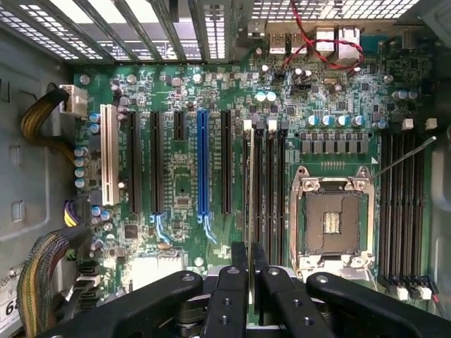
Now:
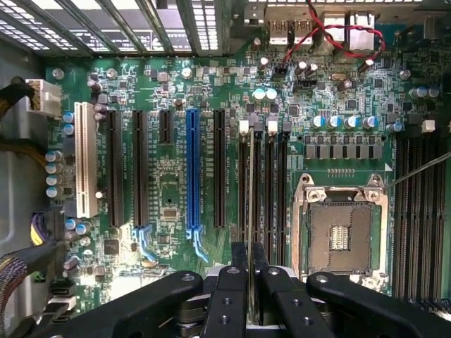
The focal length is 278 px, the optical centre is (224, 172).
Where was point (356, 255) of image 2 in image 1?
[346, 238]
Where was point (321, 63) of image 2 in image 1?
[315, 69]
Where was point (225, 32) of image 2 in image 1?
[231, 43]
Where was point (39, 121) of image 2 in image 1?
[67, 121]
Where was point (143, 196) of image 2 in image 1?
[159, 187]
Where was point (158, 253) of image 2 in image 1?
[172, 237]
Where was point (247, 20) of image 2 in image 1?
[250, 34]
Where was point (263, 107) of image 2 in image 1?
[264, 108]
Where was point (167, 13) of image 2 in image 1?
[180, 26]
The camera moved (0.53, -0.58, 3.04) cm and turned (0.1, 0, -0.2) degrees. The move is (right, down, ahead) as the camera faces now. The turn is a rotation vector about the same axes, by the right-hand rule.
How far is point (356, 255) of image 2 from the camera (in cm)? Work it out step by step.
Match in image 1: (346, 238)
Lens distortion: small
Corrected for the turn = (346, 238) rotated by (-0.1, 0, 0.2) degrees = (346, 239)
Disparity in y = 239 − 255 = -16 px
Pixels from centre = 239 − 172 = 67 px
Depth = (focal length × move down − pixels from centre × move ahead) ÷ disparity = (278 × (-0.58) − 67 × 3.04) ÷ (-16) = (-161.24 − 203.68) ÷ (-16) = -364.92 ÷ (-16) = 22.8 cm
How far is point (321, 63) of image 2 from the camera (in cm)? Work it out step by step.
Match in image 1: (315, 69)
Lens distortion: small
Corrected for the turn = (315, 69) rotated by (-0.1, 0, 0.2) degrees = (315, 70)
Disparity in y = 70 − 63 = 7 px, too small to triangulate
Depth ≈ 21.4 cm
